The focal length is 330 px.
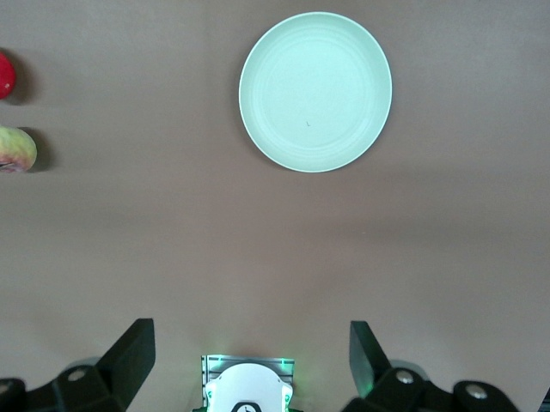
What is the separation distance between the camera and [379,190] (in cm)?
56.1

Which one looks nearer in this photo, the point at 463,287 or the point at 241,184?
the point at 241,184

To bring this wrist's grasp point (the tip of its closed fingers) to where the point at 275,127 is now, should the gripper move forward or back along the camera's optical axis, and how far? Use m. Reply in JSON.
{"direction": "forward", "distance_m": 0.356}

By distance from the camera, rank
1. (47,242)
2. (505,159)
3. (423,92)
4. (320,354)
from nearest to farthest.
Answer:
(423,92) < (505,159) < (47,242) < (320,354)

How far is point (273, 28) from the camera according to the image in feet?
1.501

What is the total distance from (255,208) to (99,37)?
0.348 metres

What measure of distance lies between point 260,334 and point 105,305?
12.21 inches

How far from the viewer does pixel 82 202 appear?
1.874 feet

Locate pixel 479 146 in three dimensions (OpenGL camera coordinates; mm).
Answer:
(328, 99, -535)

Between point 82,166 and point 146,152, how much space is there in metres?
0.113

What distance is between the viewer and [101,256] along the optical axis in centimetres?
60.7

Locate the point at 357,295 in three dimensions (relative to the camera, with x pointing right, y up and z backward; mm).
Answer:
(154, -169, -634)

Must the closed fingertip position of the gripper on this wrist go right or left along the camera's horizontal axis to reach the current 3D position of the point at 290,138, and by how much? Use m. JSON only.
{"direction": "right", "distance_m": 0.032}

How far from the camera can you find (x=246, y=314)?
0.650 metres

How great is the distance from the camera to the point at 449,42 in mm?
483

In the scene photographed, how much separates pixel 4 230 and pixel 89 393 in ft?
2.147

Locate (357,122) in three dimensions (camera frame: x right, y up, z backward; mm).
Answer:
(124, 132, -516)

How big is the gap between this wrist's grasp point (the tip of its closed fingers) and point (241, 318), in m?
0.520

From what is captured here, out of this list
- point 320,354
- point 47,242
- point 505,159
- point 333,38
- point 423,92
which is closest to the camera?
point 333,38

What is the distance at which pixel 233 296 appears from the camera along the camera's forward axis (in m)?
0.636

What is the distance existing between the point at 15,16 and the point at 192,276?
1.579 ft

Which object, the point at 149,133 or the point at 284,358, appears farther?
the point at 284,358

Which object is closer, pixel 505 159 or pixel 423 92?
pixel 423 92

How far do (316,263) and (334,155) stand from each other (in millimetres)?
202

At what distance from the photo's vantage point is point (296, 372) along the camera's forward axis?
2.311 feet

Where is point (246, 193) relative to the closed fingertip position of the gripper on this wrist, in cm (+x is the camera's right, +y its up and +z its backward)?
(-4.2, 8.3, -40.1)

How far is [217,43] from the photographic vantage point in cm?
48.5
